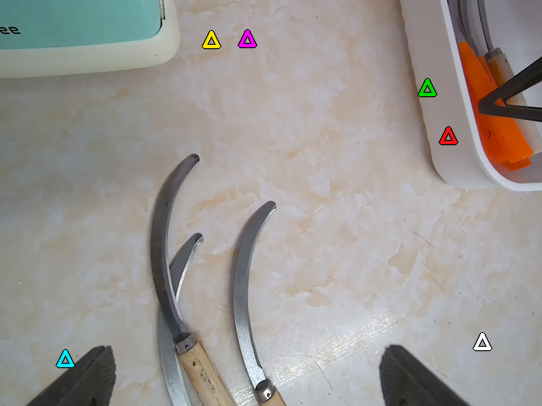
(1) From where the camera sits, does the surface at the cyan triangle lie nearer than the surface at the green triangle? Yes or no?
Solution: yes
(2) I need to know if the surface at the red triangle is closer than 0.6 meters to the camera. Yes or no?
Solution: yes
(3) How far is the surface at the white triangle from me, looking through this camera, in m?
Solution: ~0.359 meters
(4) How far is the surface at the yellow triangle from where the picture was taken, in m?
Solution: ~0.305 meters
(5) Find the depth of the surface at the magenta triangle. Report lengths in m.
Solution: ~0.319 meters
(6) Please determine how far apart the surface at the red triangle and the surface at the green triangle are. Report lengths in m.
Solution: ~0.062 meters
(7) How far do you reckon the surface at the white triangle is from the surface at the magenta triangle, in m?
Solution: ~0.419 meters
